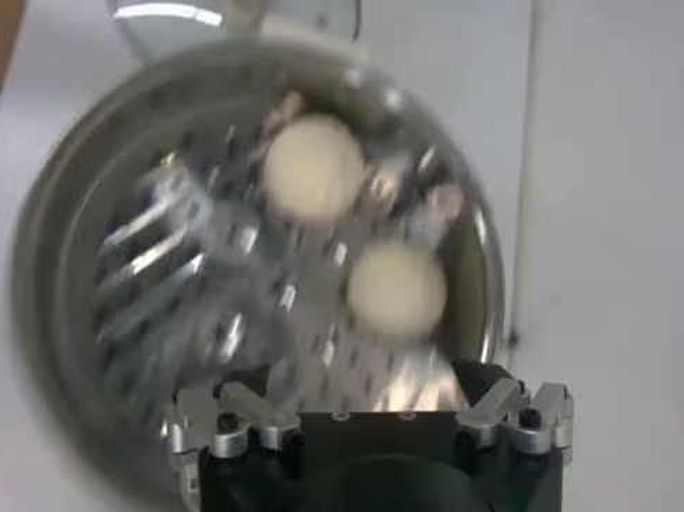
Q1. How far away from the viewer does pixel (390, 432) sit?
A: 285 mm
B: 83 mm
C: 528 mm
D: 153 mm
A1. D

Q2. How far away from the viewer does pixel (460, 262) sit?
A: 353 mm
B: 220 mm
C: 137 mm
D: 567 mm
A2. A

Q3. How far away from the viewer does pixel (666, 430) sit?
A: 487 mm
B: 1020 mm
A3. A

Q4. How far away from the viewer does pixel (357, 68) sit?
A: 217 mm
B: 320 mm
A4. B

Q5. How far away from the viewer does pixel (343, 269) sit?
A: 358 mm
B: 164 mm
A5. A

Q6. How far away from the viewer does pixel (354, 191) sit?
A: 337 mm
B: 161 mm
A6. A

Q7. How far off is pixel (666, 430) from pixel (460, 262)?
A: 722 mm
B: 345 mm
C: 1512 mm
D: 165 mm
A7. B

Q8. Depth of pixel (113, 413) from the viewer?
A: 132 mm
B: 621 mm
C: 287 mm
A8. C

